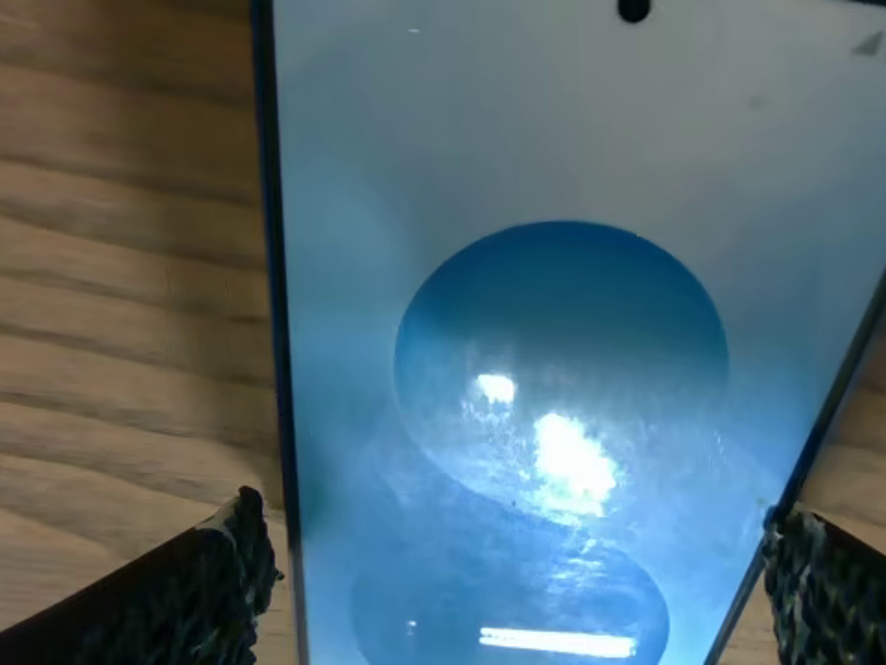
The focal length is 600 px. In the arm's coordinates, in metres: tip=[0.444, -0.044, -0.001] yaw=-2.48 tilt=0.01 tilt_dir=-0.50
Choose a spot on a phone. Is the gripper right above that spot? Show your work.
Phone: pixel (602, 191)
Spot straight below the gripper: (517, 545)
Gap right in the image ≈ 0.010 m
Gap up in the image ≈ 0.055 m
Image right, in the arm's axes = (cos(yaw), sin(yaw)) = (cos(-2.48), sin(-2.48)) = (-0.789, -0.614)
Image up, in the arm's axes = (-sin(yaw), cos(yaw)) = (0.614, -0.789)
Move = gap right × image right + gap up × image up = 0.010 × (-0.789, -0.614) + 0.055 × (0.614, -0.789) = (0.026, -0.050) m
Target = tip + move = (0.444, -0.044) + (0.026, -0.050) = (0.470, -0.094) m
Distance to move = √(0.026² + (-0.050)²) = 0.056 m
Lined up (within 0.02 m)? 0.056 ≥ 0.02, so no
